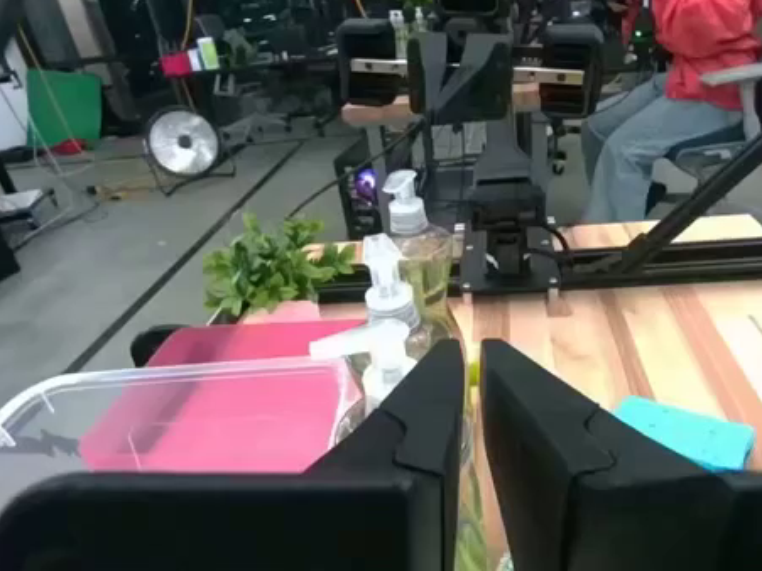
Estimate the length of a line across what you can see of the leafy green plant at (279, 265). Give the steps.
True span ≈ 15.3 cm
Endpoints: (203, 265), (350, 265)
Span in the image = 350 - 203 = 147 px
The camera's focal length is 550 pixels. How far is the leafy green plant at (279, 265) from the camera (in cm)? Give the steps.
Depth = focal length × true span / span in the image = 550 × 15.3 / 147 = 57.2 cm
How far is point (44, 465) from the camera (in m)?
0.381
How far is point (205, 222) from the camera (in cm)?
326.7
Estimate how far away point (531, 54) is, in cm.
38.7
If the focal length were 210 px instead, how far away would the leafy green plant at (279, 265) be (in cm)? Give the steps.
Depth = focal length × true span / span in the image = 210 × 15.3 / 147 = 21.9 cm
